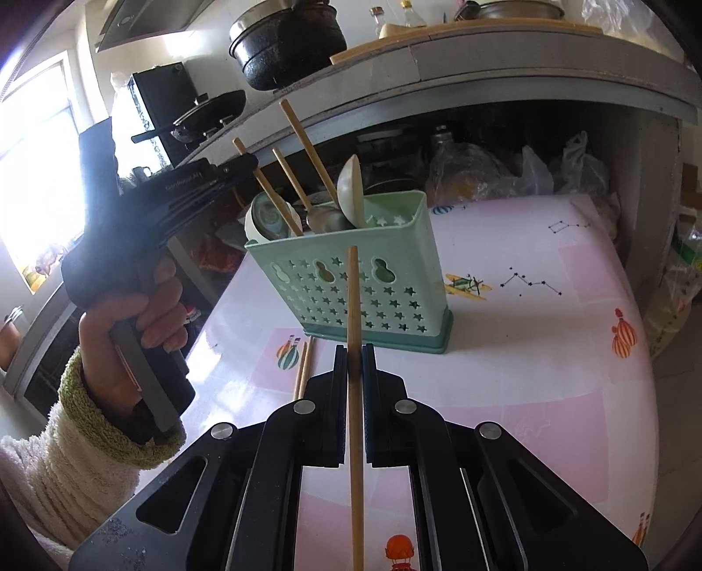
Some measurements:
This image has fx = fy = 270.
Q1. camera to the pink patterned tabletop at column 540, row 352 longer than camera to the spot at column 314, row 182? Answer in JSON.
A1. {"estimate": false}

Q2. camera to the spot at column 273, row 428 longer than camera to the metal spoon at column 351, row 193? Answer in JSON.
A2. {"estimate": false}

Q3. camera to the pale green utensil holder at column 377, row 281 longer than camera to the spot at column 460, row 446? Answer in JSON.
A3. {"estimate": true}

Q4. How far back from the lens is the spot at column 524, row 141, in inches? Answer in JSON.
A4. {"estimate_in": 23.0}

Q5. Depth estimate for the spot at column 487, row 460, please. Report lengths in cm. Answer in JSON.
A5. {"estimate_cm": 5.4}

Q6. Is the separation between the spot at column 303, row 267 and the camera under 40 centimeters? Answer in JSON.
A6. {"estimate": true}

